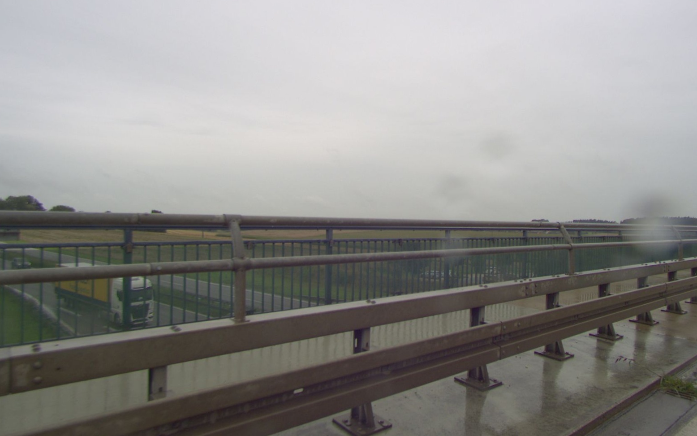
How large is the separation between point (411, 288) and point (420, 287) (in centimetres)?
23

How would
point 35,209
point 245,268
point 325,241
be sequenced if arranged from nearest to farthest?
point 35,209
point 245,268
point 325,241

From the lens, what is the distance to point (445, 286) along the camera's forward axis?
24.4 feet

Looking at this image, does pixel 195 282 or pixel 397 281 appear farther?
pixel 397 281

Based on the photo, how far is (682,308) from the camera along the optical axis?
22.8 ft

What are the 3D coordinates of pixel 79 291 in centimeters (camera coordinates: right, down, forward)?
(-253, 67, 430)

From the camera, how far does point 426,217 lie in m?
3.61

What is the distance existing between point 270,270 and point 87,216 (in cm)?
334

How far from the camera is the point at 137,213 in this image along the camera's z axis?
2.32m

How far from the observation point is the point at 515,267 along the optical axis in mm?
8737

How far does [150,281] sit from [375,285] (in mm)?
3031

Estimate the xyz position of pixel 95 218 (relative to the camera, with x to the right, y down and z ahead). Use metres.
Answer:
(-1.22, 0.00, 2.19)

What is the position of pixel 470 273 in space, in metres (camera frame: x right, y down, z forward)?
(2.18, 0.96, 7.85)

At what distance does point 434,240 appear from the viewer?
23.8 feet

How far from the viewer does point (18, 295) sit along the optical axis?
4008mm

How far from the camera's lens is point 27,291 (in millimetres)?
4034

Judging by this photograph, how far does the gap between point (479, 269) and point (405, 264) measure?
191cm

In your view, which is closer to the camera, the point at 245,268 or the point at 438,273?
the point at 245,268

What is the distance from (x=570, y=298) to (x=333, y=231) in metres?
4.54

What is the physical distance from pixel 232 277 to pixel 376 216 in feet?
8.24

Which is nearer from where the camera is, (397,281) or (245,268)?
(245,268)

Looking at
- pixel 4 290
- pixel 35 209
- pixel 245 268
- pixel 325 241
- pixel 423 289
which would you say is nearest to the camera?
pixel 35 209

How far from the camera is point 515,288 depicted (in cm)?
865
